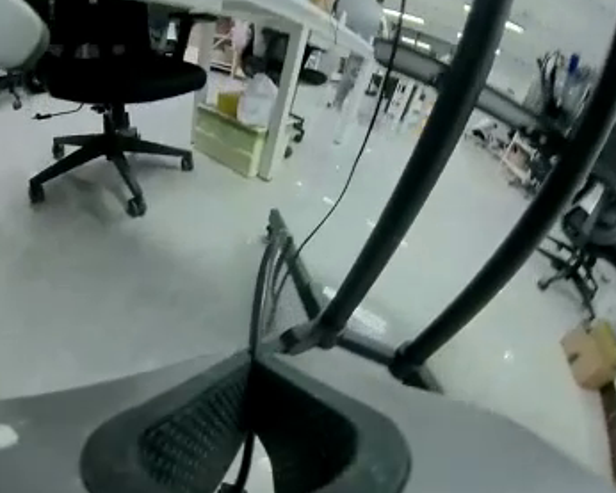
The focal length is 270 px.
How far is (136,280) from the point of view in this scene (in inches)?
22.87

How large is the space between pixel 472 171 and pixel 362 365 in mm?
3353

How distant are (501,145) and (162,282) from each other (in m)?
6.17

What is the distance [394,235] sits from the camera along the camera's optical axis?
0.40m

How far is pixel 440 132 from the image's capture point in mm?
314

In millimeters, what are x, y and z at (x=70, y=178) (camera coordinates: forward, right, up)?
(736, -879, 245)

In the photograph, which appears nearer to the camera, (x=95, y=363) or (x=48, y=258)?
(x=95, y=363)

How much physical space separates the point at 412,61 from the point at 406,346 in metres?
0.52

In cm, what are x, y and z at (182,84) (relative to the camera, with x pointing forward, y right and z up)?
(63.7, -35.1, 47.3)

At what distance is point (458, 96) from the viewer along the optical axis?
285mm

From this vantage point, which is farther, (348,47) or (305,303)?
(348,47)

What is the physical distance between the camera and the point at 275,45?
129.1 cm

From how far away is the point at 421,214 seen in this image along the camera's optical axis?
1477 mm

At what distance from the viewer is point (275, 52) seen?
1.32 metres

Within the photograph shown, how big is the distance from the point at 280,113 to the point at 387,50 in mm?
722

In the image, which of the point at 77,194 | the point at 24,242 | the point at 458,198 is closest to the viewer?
the point at 24,242

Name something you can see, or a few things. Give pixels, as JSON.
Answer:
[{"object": "cable", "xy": [260, 292]}]

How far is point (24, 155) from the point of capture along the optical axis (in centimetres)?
72.6
